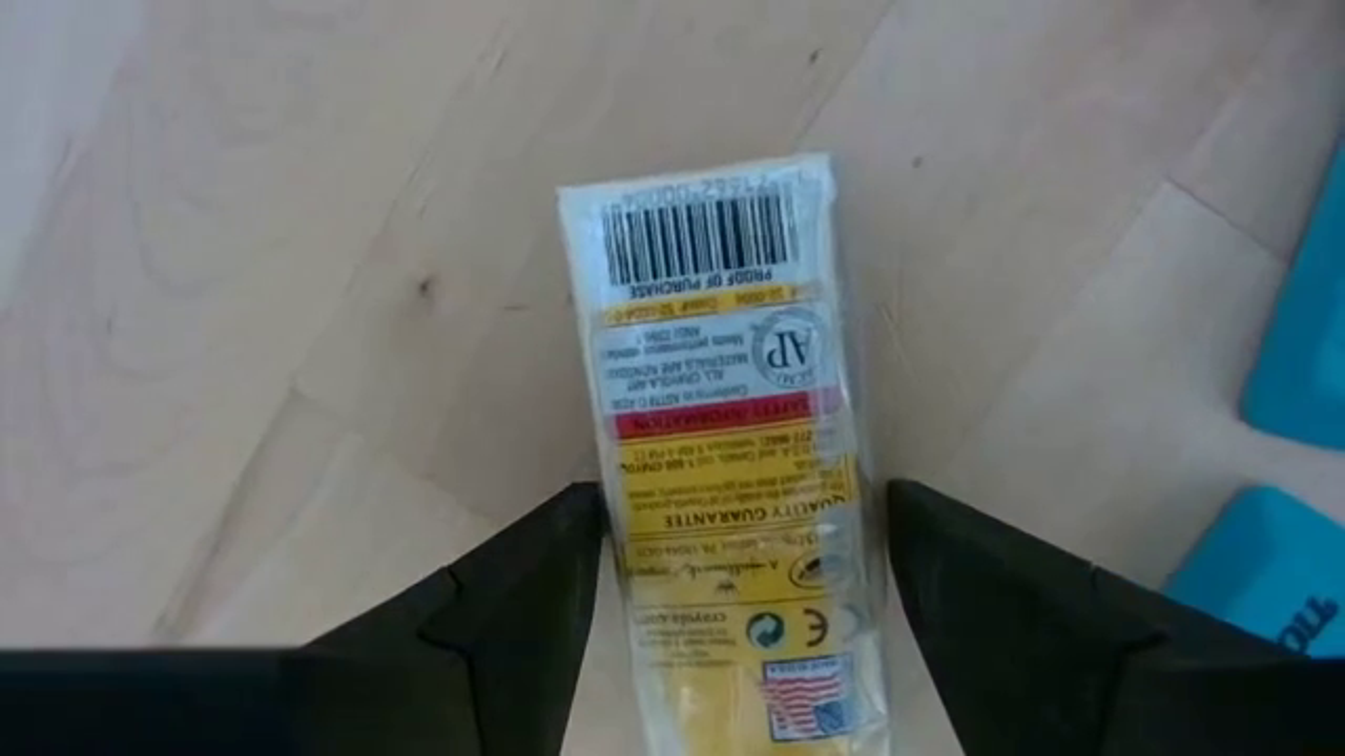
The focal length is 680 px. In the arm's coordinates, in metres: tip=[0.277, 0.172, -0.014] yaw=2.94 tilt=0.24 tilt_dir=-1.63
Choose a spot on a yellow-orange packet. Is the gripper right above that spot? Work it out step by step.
Yellow-orange packet: pixel (715, 360)
Spot straight below the gripper: (740, 503)
Offset right in the image ≈ -0.005 m
Offset up in the image ≈ 0.024 m
Image right, in the arm's axes = (cos(yaw), sin(yaw)) = (cos(2.94), sin(2.94)) = (-0.980, 0.200)
Image up, in the arm's axes = (-sin(yaw), cos(yaw)) = (-0.200, -0.980)
Move = offset right · image right + offset up · image up = -0.005 · (-0.980, 0.200) + 0.024 · (-0.200, -0.980) = (0.000, -0.025) m
Target = tip + move = (0.277, 0.172) + (0.000, -0.025) = (0.277, 0.147) m
Length of the move = √(0.000² + (-0.025)²) = 0.025 m
Lined up (within 0.02 m)? 0.025 ≥ 0.02, so no
